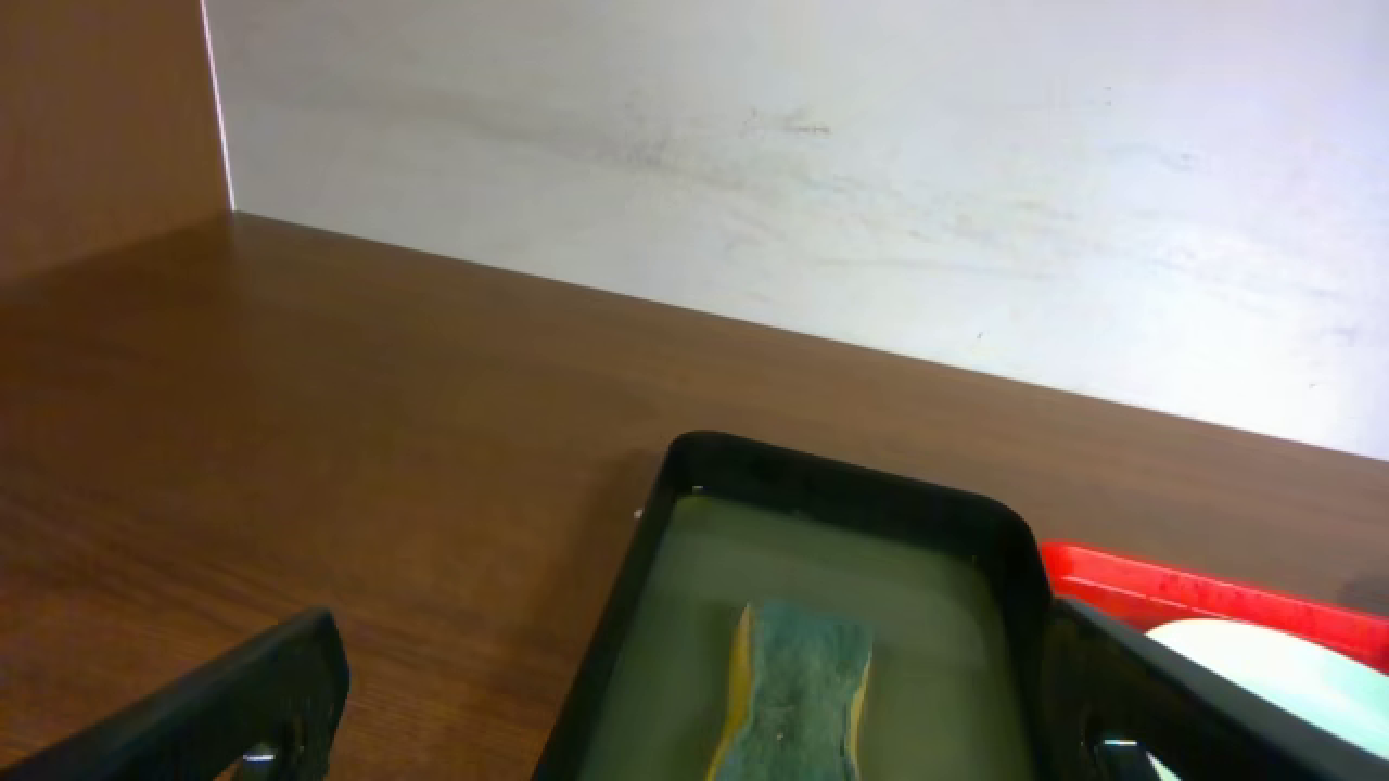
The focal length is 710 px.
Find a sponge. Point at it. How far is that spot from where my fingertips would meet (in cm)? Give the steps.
Where the fingertips would meet: at (691, 641), depth ≈ 9.5 cm
Sponge: at (804, 651), depth ≈ 27.8 cm
Forward = object depth - fingertip depth = 27.8 - 9.5 = 18.3 cm
Right of the fingertips ≈ 4.3 cm
Down from the fingertips ≈ 6.9 cm
Straight-line distance = √(forward² + right² + down²) = √(18.3² + 4.3² + 6.9²) = 20.0 cm
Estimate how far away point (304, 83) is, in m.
0.610
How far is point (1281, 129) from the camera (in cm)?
49.9
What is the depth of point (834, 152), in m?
0.560
